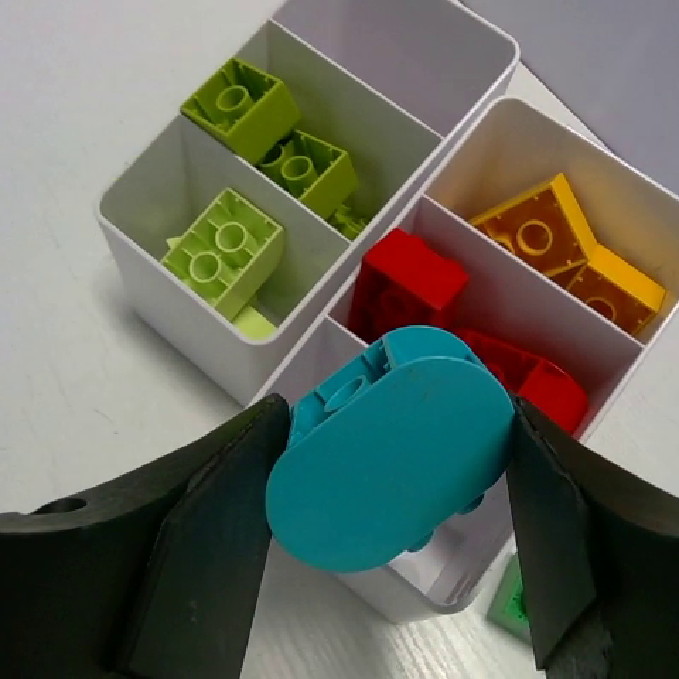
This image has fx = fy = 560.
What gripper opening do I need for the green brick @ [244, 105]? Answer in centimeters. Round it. The green brick @ [244, 105] measures 4 centimeters across.
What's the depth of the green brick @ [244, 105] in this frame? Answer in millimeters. From where the picture was taken, the green brick @ [244, 105] is about 215 millimeters away.
